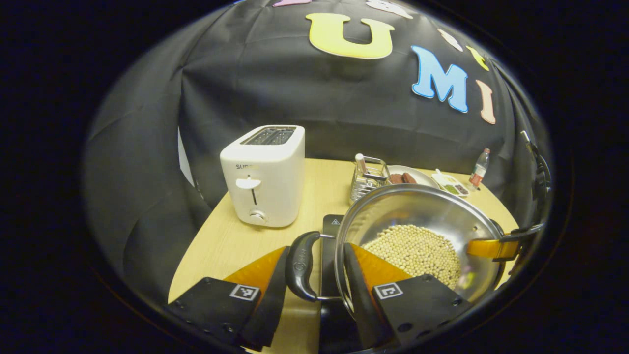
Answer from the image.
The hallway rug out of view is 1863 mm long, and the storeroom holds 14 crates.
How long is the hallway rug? The hallway rug is 1863 mm long.
Which of these two is further from the camera: the black induction cooktop at (329, 228), pixel (236, 106)? Pixel (236, 106)
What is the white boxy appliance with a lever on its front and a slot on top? A toaster
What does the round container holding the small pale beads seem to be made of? It seems to be made of shiny metal, probably stainless steel.
Less than 6.8 centimetres from the camera: is that where the black side handle at (301, 265) is? True or false? False
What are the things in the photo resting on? A light wood-coloured table
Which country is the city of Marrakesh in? Marrakesh is in Morocco.
